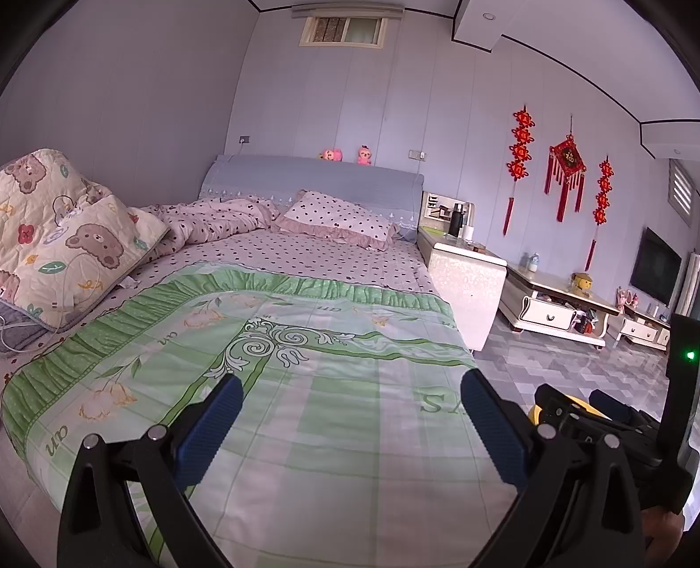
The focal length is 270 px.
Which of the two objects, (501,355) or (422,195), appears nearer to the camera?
(501,355)

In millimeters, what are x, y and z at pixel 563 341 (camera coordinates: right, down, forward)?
(1964, 498, 1891)

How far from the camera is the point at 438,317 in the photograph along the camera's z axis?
80.1 centimetres

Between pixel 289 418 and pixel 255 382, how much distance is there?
10.3cm

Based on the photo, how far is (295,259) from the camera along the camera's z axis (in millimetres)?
1274

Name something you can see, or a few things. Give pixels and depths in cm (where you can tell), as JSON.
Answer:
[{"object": "dotted pillow", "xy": [338, 214], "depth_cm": 184.5}, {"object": "low cabinet", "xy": [559, 303], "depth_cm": 186.3}, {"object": "white nightstand", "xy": [466, 281], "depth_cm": 137.5}, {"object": "green bedspread", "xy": [307, 440], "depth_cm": 33.9}, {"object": "folded bear quilt", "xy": [63, 245]}]

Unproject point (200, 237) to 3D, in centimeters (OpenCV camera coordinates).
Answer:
(-77.2, -25.1, 124.7)

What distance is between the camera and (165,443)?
5.7cm

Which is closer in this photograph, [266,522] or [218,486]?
[266,522]

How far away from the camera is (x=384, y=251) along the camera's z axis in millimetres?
1685

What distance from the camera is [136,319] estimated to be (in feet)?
1.720

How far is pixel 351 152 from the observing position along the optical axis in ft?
7.630

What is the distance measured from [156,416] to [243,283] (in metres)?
0.609

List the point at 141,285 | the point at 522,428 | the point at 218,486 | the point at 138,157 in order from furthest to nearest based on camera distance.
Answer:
1. the point at 138,157
2. the point at 141,285
3. the point at 218,486
4. the point at 522,428

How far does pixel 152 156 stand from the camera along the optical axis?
1.505 metres

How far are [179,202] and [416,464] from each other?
2.532 m

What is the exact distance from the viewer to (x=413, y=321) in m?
0.754

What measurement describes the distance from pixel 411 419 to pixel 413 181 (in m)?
2.123
